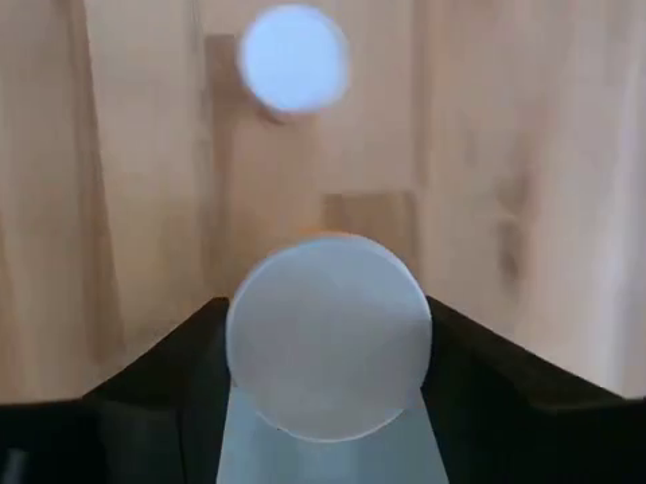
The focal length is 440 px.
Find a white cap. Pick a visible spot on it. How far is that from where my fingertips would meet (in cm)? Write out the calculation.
Where the fingertips would meet: at (328, 315), depth ≈ 10.9 cm
White cap: at (329, 327), depth ≈ 9.2 cm
Forward = object depth − fingertip depth = 9.2 − 10.9 = -1.7 cm
Right of the fingertips ≈ -0.1 cm
Down from the fingertips ≈ 0.0 cm
Total distance = √(forward² + right² + down²) = √((-1.7)² + (-0.1)² + 0.0²) = 1.7 cm
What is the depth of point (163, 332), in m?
0.186
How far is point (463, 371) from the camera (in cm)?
7.9
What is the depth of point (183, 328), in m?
0.086
